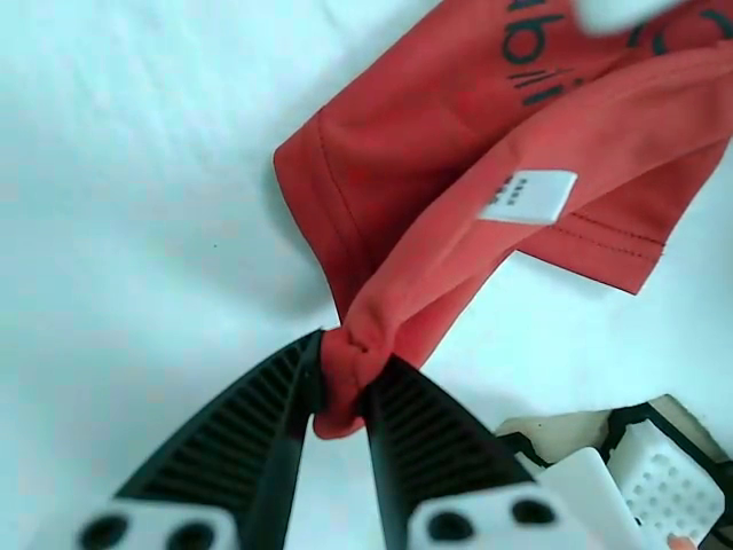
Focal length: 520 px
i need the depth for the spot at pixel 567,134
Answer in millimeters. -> Close to 137 millimeters.
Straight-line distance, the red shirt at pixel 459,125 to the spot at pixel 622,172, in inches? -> About 1.9 inches apart.
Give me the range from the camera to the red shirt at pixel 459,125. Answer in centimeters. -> Roughly 14.5 centimeters from the viewpoint.
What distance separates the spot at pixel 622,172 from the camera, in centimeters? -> Close to 15.0 centimeters.
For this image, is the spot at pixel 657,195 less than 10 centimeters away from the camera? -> no
